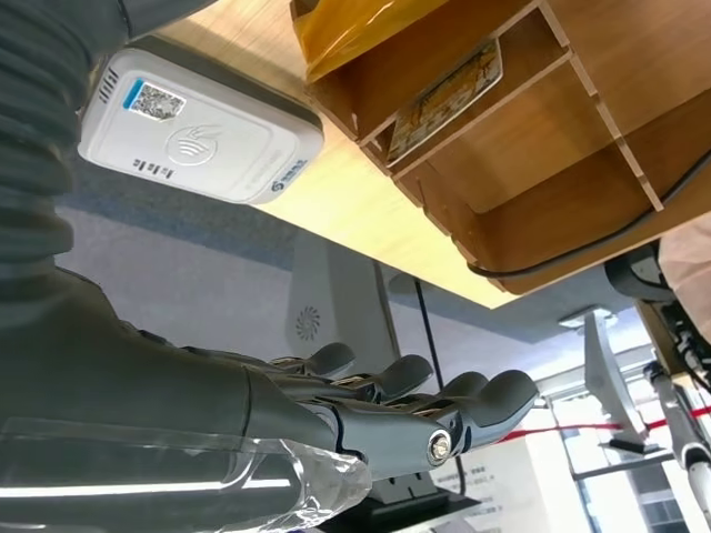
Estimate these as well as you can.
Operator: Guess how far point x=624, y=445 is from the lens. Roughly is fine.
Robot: Approximately 315 cm.
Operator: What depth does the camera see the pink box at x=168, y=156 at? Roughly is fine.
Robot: I don't see the pink box anywhere in the frame.
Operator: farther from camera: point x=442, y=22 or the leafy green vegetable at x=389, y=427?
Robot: This photo doesn't show any leafy green vegetable.
